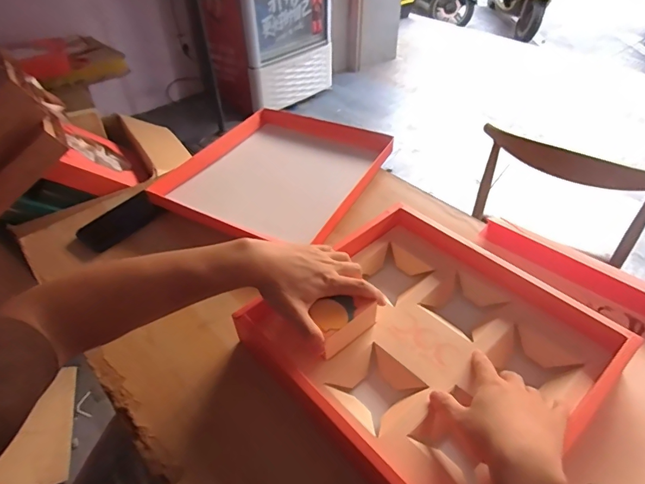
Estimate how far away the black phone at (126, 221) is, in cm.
78.2
